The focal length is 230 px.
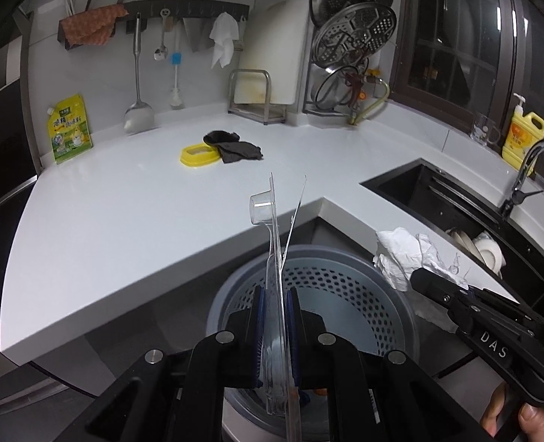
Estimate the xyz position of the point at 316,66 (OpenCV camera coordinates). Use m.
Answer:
(0.128, -0.459, 0.558)

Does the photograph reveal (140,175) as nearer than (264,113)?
Yes

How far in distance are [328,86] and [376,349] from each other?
25.27 inches

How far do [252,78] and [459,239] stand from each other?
28.81 inches

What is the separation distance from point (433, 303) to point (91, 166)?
2.037 feet

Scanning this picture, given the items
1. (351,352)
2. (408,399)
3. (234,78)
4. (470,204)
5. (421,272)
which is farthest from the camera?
(234,78)

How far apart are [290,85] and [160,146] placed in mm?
366

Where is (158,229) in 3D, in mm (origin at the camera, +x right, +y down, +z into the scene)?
(-133, 8, 246)

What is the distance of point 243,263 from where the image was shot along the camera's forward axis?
31.0 cm

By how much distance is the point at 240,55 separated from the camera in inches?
25.23

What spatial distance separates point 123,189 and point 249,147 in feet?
0.790

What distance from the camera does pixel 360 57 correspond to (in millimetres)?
591

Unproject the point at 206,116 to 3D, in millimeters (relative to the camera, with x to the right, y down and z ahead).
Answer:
(-223, -359, 705)

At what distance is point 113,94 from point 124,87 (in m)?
0.039

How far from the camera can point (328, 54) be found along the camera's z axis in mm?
513

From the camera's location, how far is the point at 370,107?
71.4cm

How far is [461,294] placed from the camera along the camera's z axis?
10.3cm

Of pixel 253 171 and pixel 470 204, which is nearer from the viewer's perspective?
pixel 253 171

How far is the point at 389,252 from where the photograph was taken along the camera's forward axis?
0.168 metres

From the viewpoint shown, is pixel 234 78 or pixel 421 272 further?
pixel 234 78

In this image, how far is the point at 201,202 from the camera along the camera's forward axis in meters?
0.296

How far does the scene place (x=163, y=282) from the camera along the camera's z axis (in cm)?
21.1

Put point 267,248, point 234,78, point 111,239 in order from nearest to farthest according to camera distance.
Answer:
point 111,239, point 267,248, point 234,78
